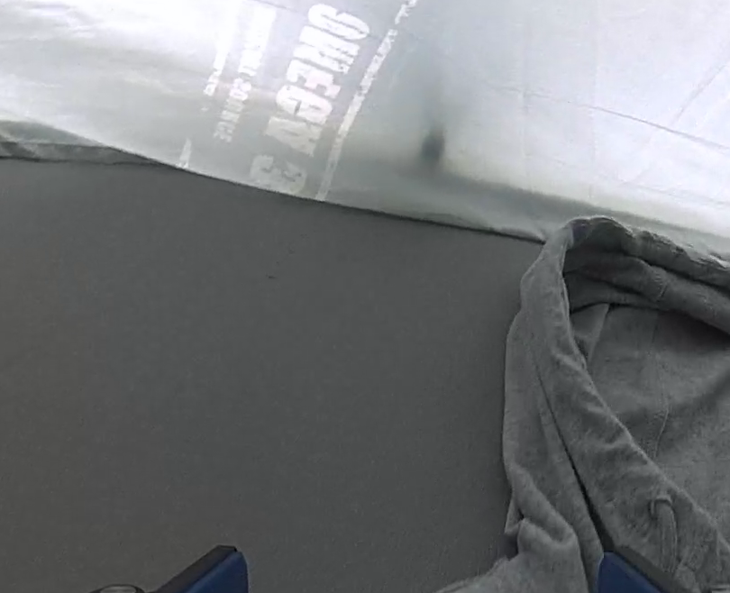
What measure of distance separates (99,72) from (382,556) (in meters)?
0.290

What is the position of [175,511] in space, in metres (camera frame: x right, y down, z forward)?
(-0.069, 0.075, 0.226)

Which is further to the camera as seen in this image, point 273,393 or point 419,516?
point 273,393

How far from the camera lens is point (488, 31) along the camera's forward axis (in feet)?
0.990

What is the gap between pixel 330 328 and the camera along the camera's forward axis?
0.305 meters

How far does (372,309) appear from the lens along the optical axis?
318 millimetres

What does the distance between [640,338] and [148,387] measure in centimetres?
23.7

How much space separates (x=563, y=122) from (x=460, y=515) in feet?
0.707

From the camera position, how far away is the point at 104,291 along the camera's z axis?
0.302m

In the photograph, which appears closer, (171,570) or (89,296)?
(171,570)

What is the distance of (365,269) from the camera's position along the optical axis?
1.113 feet

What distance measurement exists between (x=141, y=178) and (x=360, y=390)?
7.52 inches

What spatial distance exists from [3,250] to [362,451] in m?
0.215

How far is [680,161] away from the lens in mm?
349

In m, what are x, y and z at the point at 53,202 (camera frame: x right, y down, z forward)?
(-0.174, -0.057, 0.347)

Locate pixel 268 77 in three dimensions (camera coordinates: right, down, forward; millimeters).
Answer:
(-53, -119, 347)

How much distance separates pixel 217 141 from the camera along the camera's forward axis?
1.191 ft

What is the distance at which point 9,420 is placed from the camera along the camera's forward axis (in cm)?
24.1

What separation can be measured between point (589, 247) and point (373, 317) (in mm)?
113

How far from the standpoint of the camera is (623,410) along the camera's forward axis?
0.278m

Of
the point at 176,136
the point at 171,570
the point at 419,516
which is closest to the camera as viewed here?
the point at 171,570

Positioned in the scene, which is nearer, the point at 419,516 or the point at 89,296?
the point at 419,516

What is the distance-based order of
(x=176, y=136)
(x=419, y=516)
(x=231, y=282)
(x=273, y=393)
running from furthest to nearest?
(x=176, y=136) → (x=231, y=282) → (x=273, y=393) → (x=419, y=516)
